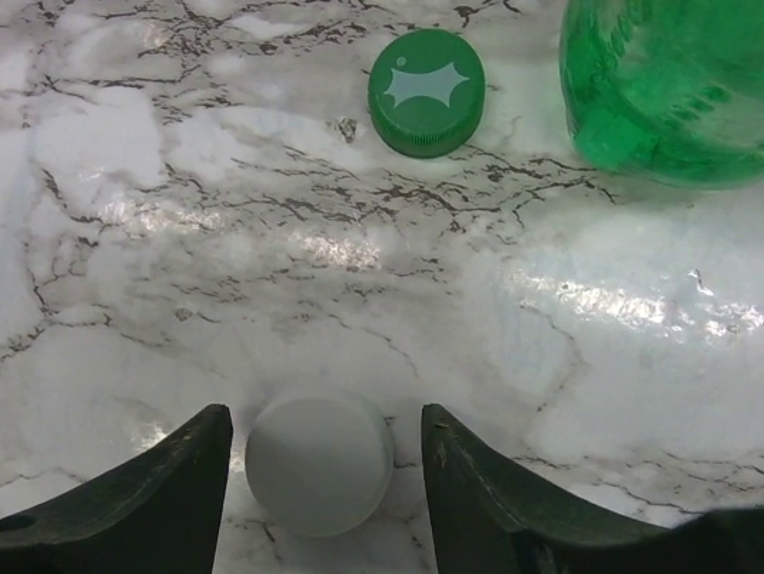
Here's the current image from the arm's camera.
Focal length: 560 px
So to get the green cap at (427,82) to the green bottle, are we moving it closer to the camera or farther from the camera?
Answer:
closer
Camera-relative depth: does the green bottle move closer or farther to get to the small white cap at (319,451)?
Answer:
farther
Someone wants to drag the small white cap at (319,451) to the green bottle. Do they drag it right or left in the picture?
Answer:
right
Judging by the image, which way, down or up, should the small white cap at (319,451) go to reach the green bottle?
Answer:
up
Which horizontal direction in the frame should the gripper slide to line up with the green cap at (427,82)?
Answer:
right
On the screen, to get to the small white cap at (319,451), which vertical direction does the green cap at (427,82) need to take?
Answer:
down
